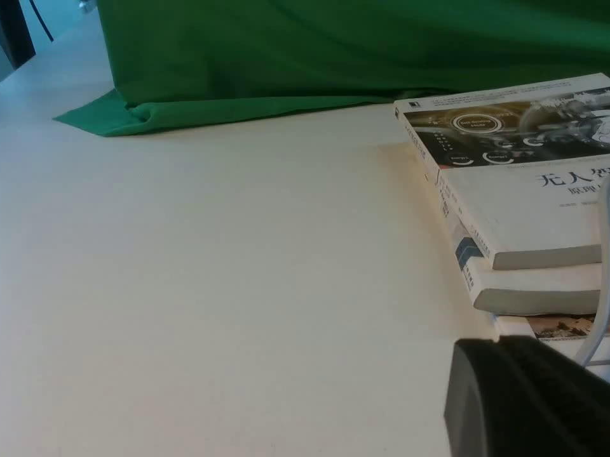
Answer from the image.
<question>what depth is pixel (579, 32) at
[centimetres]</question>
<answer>It's roughly 53.4 centimetres from the lens.</answer>
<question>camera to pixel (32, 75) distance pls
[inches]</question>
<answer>Depth: 26.8 inches.</answer>
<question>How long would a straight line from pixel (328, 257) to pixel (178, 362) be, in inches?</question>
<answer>Somewhere around 4.6 inches.</answer>
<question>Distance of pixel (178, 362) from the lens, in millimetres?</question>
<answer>That's 289 millimetres.</answer>
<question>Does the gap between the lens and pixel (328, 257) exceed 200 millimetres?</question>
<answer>Yes</answer>
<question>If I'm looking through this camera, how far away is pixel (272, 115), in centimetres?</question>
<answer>Roughly 54.5 centimetres.</answer>
